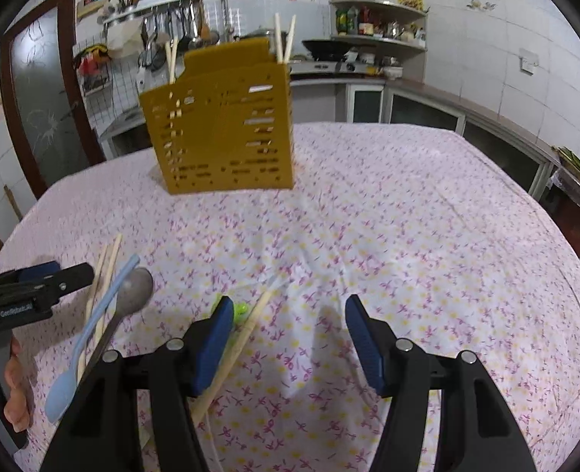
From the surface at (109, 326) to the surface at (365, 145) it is 36.6 cm.
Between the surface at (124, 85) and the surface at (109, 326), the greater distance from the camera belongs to the surface at (124, 85).
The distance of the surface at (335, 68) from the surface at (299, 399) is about 133.0 cm.
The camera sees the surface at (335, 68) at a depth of 98.9 cm.
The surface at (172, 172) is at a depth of 23.1 cm.
